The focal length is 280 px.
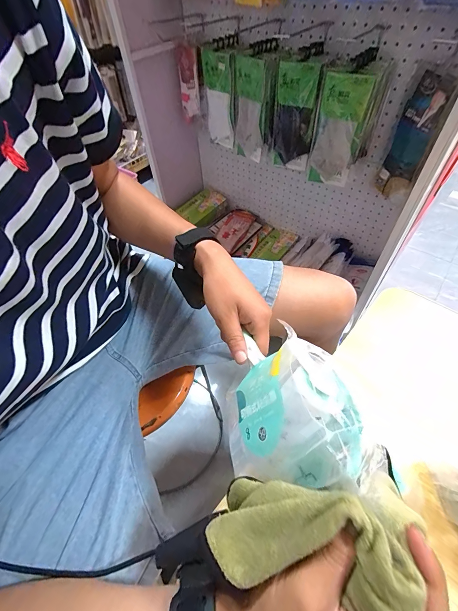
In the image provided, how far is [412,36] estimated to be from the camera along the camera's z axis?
580 mm

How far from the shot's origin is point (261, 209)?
1.15 meters

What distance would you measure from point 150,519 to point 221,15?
1159 millimetres

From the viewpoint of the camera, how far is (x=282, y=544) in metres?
0.19

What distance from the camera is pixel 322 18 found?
2.153ft

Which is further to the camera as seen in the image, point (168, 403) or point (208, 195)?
point (208, 195)

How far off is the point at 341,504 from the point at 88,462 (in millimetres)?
302

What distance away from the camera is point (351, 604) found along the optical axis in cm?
17.3

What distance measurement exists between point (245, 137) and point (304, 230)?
1.302 ft

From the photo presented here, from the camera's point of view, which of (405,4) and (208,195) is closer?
(405,4)

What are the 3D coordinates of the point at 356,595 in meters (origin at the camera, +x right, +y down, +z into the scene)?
(0.076, 0.172, 0.169)

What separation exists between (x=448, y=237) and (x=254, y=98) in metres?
1.28

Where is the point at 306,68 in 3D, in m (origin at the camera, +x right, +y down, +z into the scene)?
(0.176, -0.536, 0.644)

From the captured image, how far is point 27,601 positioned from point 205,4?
1.23 metres

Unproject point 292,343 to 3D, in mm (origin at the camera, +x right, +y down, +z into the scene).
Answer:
(58, 35, 261)

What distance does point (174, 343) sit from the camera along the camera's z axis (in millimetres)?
478

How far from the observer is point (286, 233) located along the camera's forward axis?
112.0 centimetres

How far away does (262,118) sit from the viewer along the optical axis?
2.576 feet

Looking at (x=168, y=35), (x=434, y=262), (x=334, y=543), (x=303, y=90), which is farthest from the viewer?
(x=434, y=262)

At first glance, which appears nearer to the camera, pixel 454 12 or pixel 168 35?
pixel 454 12

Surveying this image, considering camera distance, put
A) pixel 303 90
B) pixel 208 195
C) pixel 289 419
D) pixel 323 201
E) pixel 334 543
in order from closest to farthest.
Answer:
pixel 334 543 → pixel 289 419 → pixel 303 90 → pixel 323 201 → pixel 208 195

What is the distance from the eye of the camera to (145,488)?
37.9 cm

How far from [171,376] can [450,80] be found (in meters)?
0.75
